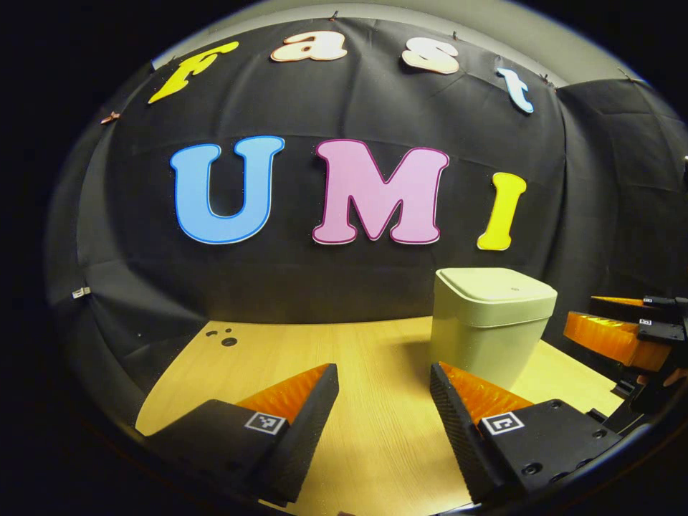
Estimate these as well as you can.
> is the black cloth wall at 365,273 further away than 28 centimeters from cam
yes
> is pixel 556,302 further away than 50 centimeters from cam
yes
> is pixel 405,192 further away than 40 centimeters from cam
yes
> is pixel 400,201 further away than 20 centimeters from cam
yes
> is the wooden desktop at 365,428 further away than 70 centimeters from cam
no
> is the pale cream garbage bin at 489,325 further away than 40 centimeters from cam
no
